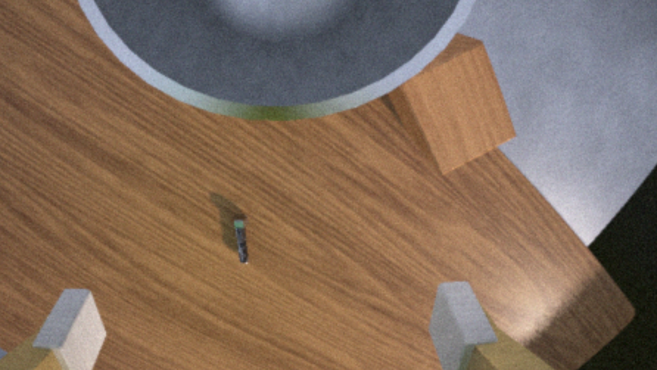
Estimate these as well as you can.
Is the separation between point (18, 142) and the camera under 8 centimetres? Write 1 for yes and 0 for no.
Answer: 0
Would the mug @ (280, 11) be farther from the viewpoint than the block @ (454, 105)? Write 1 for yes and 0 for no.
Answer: 1
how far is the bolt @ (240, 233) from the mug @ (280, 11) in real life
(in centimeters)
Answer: Looks like 11.1 centimetres.
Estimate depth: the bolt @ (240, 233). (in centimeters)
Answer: It's roughly 21.7 centimetres from the lens.
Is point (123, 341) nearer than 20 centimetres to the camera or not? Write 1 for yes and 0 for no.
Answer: 0
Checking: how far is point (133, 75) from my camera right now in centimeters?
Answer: 18.3 centimetres.
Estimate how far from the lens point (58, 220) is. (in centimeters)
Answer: Its depth is about 21.0 centimetres.
